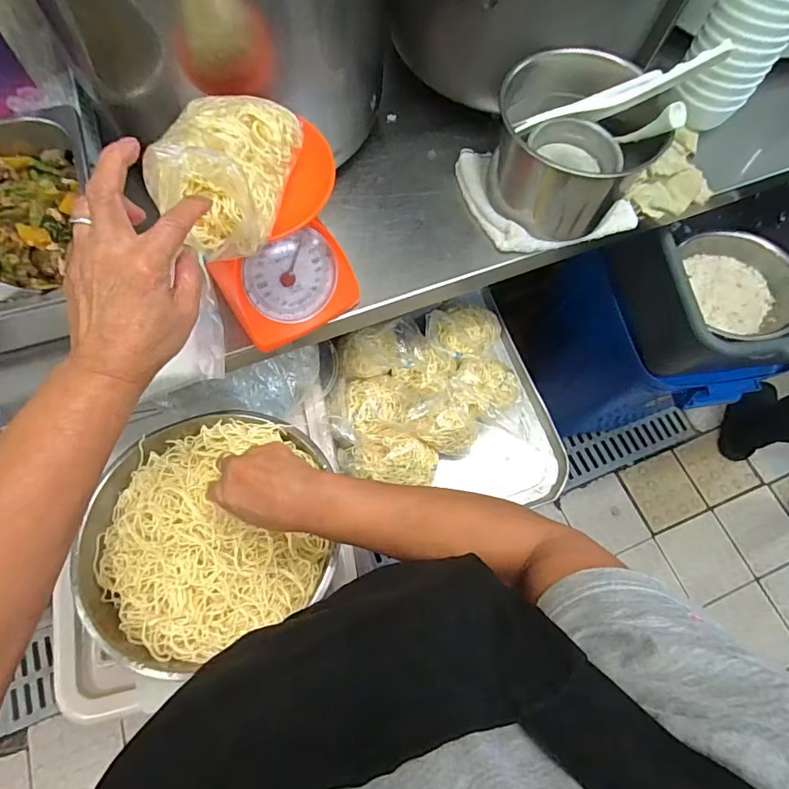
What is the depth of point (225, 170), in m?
0.362
